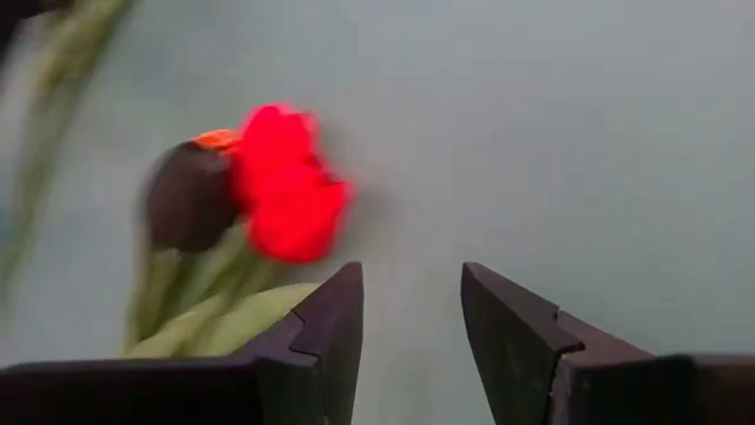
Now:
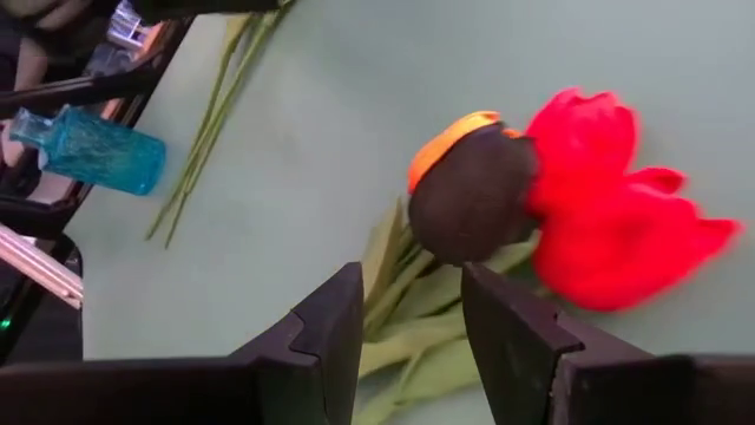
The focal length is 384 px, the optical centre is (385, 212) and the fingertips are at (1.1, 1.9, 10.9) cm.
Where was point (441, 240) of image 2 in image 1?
[172, 236]
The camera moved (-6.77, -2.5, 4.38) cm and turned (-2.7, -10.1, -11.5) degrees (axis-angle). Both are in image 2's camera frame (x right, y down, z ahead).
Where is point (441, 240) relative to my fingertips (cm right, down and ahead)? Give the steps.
Same point in image 1: (172, 236)
Lens distortion: small
Corrected for the turn = (172, 236) rotated by (2.7, 10.1, 11.5) degrees = (254, 184)
Parallax in x = 254 - 441 = -187 px
Pixels from centre = 254 - 385 = -131 px
Depth = (focal length × move right - pixels from centre × move ahead) / parallax = (384 × (-6.77) - (-131) × 4.38) / (-187) = (-2599.68 - (-573.78)) / (-187) = -2025.9 / (-187) = 10.8 cm
Right of the camera = (x - centre x) × depth / focal length = (441 - 385) × 10.8 / 384 = 1.6 cm
Down from the camera = (y - centre y) × depth / focal length = (240 - 212) × 10.8 / 384 = 0.8 cm
Offset = (right, down, depth) - fingertips = (1.6, 0.8, 10.8) - (1.1, 1.9, 10.9) = (0.5, -1.1, -0.1) cm
Between the fingers? maybe
